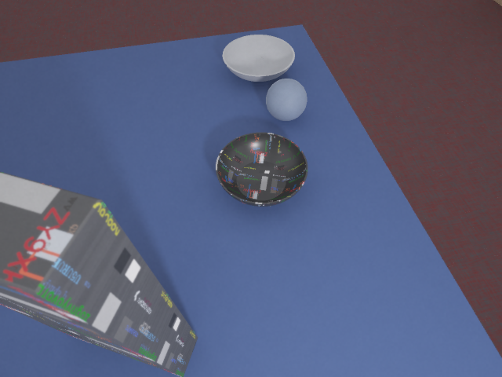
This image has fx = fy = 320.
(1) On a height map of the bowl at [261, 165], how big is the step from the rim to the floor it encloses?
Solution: 0.03 metres
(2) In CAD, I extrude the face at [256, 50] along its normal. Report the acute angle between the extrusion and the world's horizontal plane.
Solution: 51°
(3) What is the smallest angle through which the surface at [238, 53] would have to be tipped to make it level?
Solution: 45°
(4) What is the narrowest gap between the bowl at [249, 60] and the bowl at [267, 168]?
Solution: 0.12 metres
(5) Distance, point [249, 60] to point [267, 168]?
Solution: 0.24 metres
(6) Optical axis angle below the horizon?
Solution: 55°
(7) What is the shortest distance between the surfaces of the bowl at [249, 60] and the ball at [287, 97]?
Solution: 0.03 metres
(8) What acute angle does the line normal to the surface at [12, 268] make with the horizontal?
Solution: 90°
